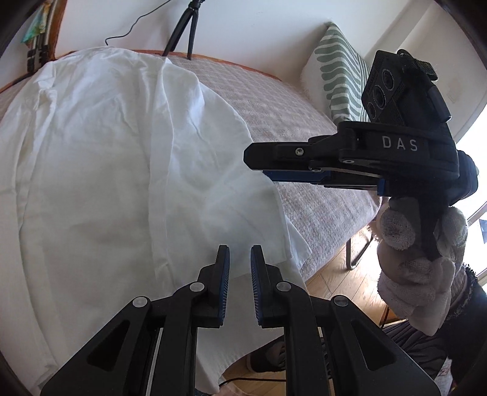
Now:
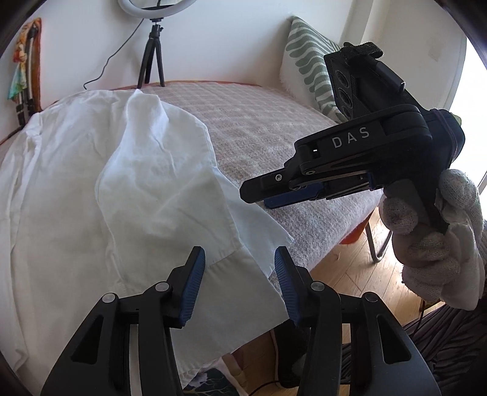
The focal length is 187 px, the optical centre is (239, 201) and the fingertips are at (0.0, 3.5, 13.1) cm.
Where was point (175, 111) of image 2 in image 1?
[211, 96]
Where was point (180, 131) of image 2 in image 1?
[216, 120]
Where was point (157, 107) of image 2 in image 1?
[195, 88]
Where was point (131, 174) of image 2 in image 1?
[174, 162]
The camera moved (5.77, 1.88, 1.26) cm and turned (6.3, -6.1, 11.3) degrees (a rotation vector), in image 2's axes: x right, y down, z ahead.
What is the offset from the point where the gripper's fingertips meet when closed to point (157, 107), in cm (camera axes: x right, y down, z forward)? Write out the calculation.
Match in image 1: (195, 88)
Lens distortion: too large to triangulate
Estimated depth ≈ 25.0 cm
Right of the camera ≈ -13.1 cm
Down from the camera ≈ -14.8 cm
From the fingertips = (right, down, depth) - fingertips = (-13.1, -14.8, 25.0) - (0.0, 3.5, 13.1) = (-13.1, -18.3, 11.9) cm
Would closing now pinch that exact spot? no
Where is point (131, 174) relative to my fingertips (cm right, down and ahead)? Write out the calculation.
Match in image 1: (174, 162)
Lens distortion: too large to triangulate
Estimated depth ≈ 15.9 cm
Right of the camera ≈ -10.5 cm
Down from the camera ≈ -2.6 cm
From the fingertips = (right, down, depth) - fingertips = (-10.5, -2.6, 15.9) - (0.0, 3.5, 13.1) = (-10.5, -6.1, 2.8) cm
Would closing now pinch that exact spot? no
